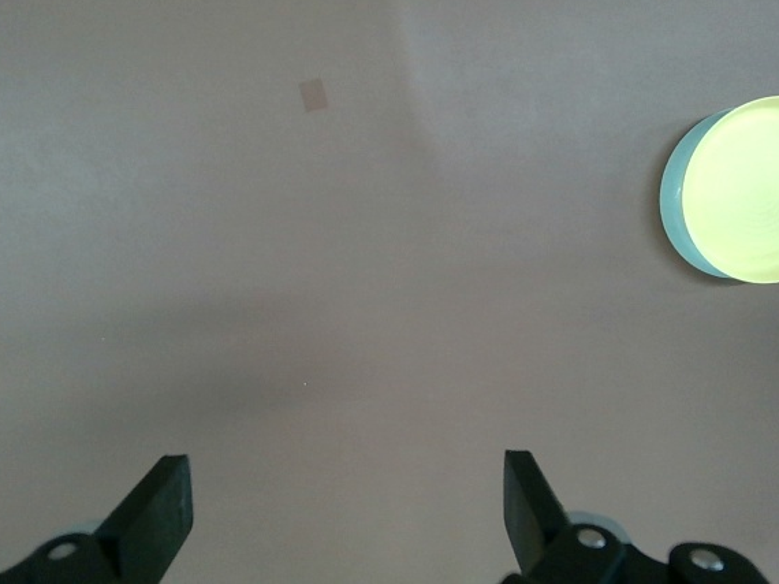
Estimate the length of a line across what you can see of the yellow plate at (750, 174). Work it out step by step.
Physical span: about 17.9 cm
Edge pixels: (748, 103), (748, 281)
Span in the image = 281 - 103 = 178 px
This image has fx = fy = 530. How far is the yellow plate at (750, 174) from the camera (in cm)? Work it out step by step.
Depth = focal length * physical span / span in the image = 530 * 17.9 / 178 = 53.3 cm
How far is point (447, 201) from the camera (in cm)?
55.3
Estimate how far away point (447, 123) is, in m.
0.542
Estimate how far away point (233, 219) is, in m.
0.552
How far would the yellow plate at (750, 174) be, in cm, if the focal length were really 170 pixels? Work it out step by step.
Depth = focal length * physical span / span in the image = 170 * 17.9 / 178 = 17.1 cm
